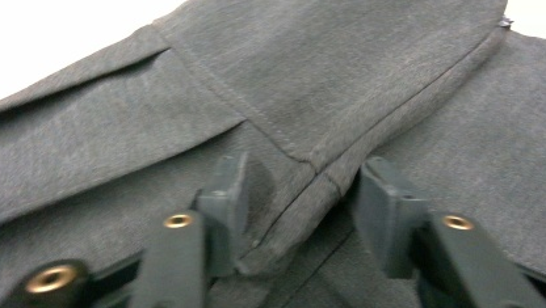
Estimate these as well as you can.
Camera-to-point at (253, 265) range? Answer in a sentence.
As far as I can tell, the point at (253, 265) is 3.5 inches from the camera.
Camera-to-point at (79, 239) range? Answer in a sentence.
As far as I can tell, the point at (79, 239) is 4.2 inches from the camera.
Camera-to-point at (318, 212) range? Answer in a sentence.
As far as I can tell, the point at (318, 212) is 3.7 inches from the camera.
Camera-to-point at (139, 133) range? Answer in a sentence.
As far as I can tell, the point at (139, 133) is 5.4 inches from the camera.
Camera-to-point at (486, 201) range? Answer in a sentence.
As far as I can tell, the point at (486, 201) is 3.9 inches from the camera.
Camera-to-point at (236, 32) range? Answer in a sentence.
As far as I can tell, the point at (236, 32) is 6.6 inches from the camera.
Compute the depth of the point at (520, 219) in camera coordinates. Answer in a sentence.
Seen from the camera, the point at (520, 219) lies at a depth of 3.8 inches.
